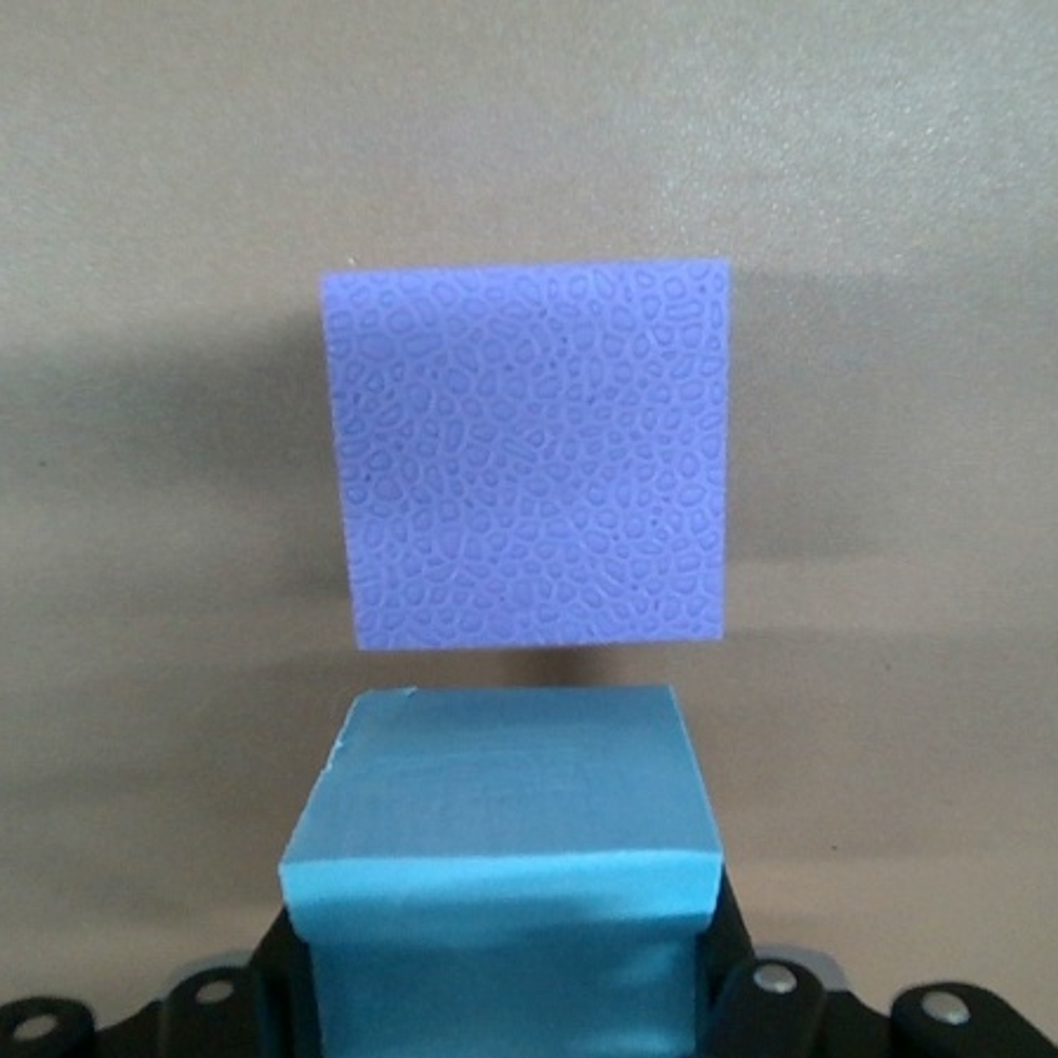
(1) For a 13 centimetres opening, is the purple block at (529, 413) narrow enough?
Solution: yes
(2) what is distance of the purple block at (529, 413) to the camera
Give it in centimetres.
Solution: 13.5 centimetres
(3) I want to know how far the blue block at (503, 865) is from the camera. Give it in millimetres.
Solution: 126 millimetres
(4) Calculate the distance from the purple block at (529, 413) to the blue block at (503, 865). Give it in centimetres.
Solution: 6.5 centimetres
